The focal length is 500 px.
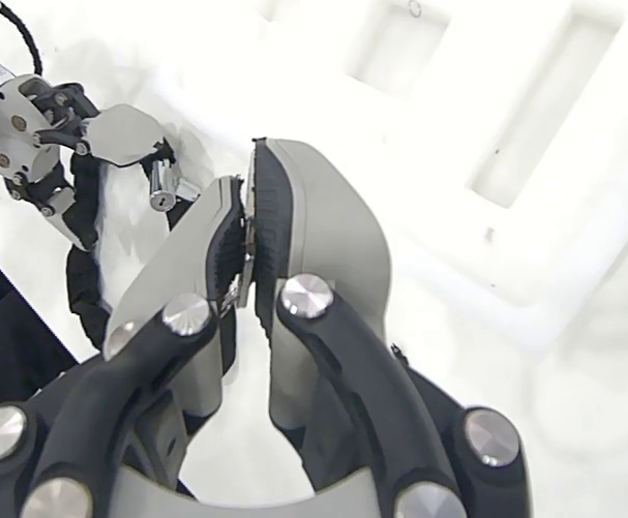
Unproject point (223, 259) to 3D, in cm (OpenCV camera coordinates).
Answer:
(-2.0, 0.0, 10.8)

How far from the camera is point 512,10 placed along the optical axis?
234 mm

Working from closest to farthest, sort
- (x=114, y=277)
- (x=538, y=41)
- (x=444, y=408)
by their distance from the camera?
(x=444, y=408), (x=538, y=41), (x=114, y=277)

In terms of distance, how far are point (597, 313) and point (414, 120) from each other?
13.2 centimetres

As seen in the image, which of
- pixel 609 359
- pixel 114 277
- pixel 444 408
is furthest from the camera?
pixel 114 277

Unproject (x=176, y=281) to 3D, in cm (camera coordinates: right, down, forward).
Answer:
(-2.8, 0.5, 9.7)

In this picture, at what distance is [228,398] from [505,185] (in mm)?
248

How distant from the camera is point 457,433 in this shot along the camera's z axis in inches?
3.06

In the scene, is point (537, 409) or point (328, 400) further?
point (537, 409)

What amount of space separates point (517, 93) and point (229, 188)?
0.178 metres

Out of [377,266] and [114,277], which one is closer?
[377,266]

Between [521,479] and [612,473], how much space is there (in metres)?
0.229

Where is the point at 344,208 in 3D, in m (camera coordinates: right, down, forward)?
(0.005, -0.010, 0.102)

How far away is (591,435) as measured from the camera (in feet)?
0.862

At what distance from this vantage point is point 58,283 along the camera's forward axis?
18.81 inches

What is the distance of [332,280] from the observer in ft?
0.325

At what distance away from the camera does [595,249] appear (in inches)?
8.66

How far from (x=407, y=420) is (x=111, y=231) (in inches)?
16.43

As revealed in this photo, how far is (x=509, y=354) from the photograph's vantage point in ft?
0.917

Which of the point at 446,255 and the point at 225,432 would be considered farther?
the point at 225,432

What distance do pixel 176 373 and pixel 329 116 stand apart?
0.229 m

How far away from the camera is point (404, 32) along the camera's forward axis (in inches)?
10.49

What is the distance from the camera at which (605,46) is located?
0.216 metres
